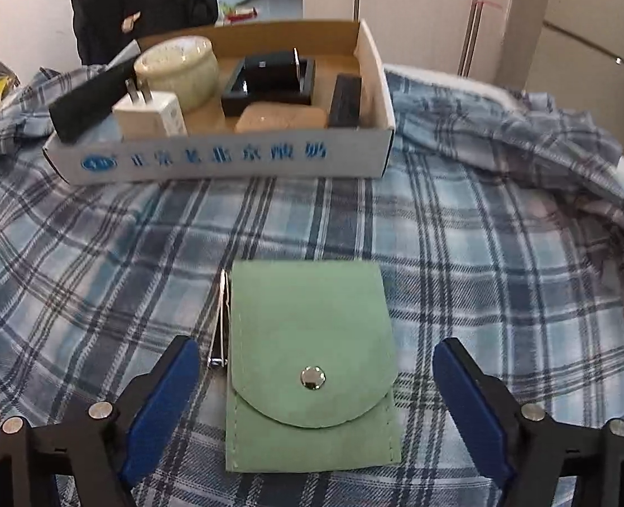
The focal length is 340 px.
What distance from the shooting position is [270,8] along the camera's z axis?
9.276 ft

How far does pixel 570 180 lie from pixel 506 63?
135.2 cm

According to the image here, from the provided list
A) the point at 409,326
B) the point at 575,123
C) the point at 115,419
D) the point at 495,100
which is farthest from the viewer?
the point at 495,100

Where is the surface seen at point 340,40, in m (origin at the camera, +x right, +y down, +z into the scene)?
(0.028, -0.209, 0.291)

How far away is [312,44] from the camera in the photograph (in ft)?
0.967

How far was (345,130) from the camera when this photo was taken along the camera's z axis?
0.586ft

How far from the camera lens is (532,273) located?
0.559 ft

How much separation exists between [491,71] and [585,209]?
4.991ft

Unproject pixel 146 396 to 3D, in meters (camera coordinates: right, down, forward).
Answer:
(-0.042, 0.037, 0.075)

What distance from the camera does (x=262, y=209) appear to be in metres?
0.198

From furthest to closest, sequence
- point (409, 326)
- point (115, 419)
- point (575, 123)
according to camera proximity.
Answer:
point (575, 123) → point (409, 326) → point (115, 419)

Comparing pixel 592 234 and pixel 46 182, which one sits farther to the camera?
pixel 46 182

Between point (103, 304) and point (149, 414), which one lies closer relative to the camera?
point (149, 414)

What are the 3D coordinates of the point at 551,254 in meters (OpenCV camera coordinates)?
(0.150, 0.001, 0.177)

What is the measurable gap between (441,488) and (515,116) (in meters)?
0.274

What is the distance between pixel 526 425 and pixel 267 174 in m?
0.189

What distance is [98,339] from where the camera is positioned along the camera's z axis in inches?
5.83

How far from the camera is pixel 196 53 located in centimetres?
23.1

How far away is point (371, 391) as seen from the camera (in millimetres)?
131

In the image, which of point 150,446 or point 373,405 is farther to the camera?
point 373,405

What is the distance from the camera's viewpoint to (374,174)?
0.683ft

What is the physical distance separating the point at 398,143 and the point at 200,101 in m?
0.166

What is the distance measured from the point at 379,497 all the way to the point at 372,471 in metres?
0.012
